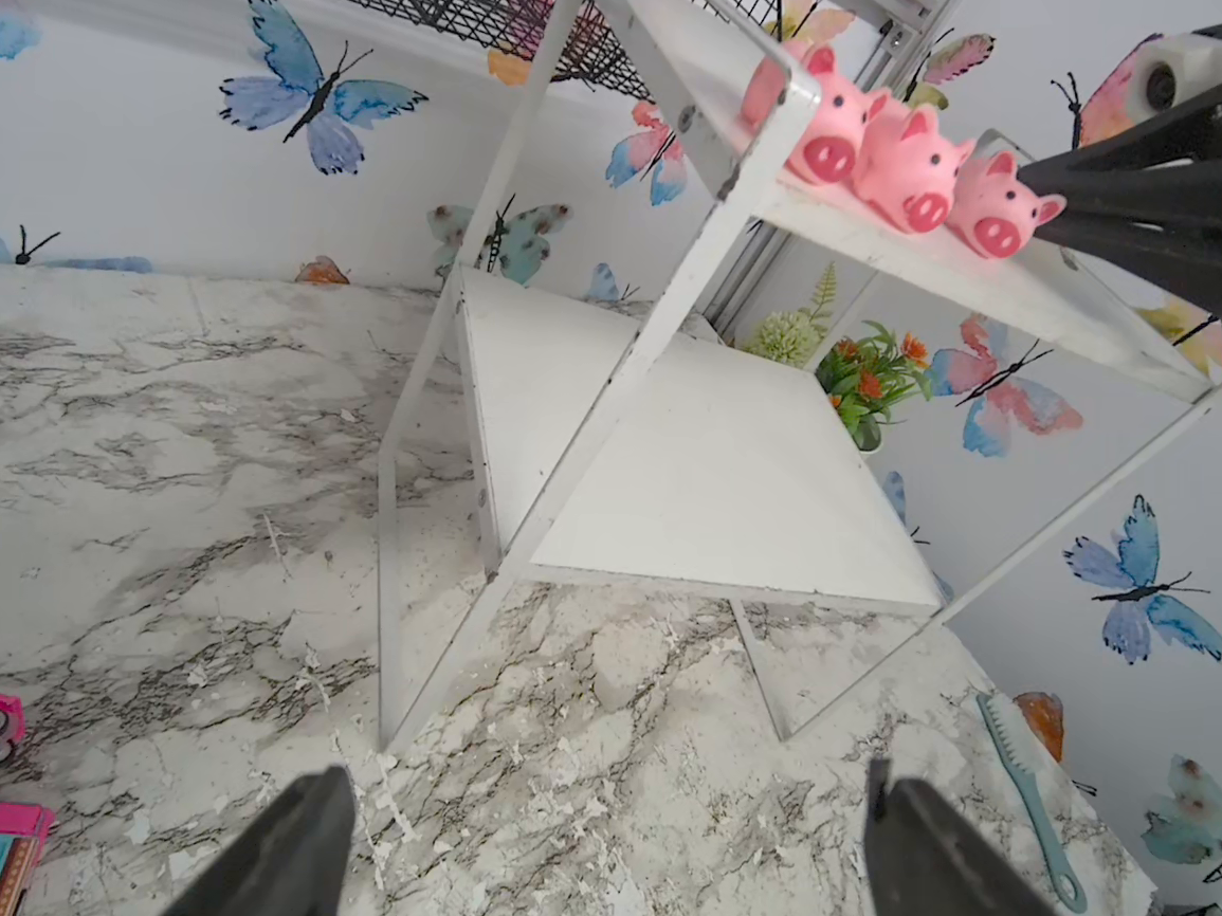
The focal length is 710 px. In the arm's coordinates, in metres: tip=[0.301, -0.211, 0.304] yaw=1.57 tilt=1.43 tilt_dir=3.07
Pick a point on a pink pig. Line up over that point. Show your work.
Pink pig: at (1004, 205)
Spot straight below the gripper: below the picture
Offset right in the picture ~ 0.114 m
Offset up in the picture ~ 0.180 m
Picture right, in the arm's axes = (cos(yaw), sin(yaw)) = (cos(1.57), sin(1.57)) = (0.001, 1.000)
Picture up, in the arm's axes = (-sin(yaw), cos(yaw)) = (-1.000, 0.001)
Move = offset right * picture right + offset up * picture up = 0.114 * (0.001, 1.000) + 0.180 * (-1.000, 0.001) = (-0.180, 0.114) m
Goal = tip + move = (0.301, -0.211) + (-0.180, 0.114) = (0.121, -0.097) m
Length of the move = sqrt((-0.180)**2 + 0.114**2) = 0.213 m
Lined up already (within 0.02 m)? 0.213 >= 0.02, so no
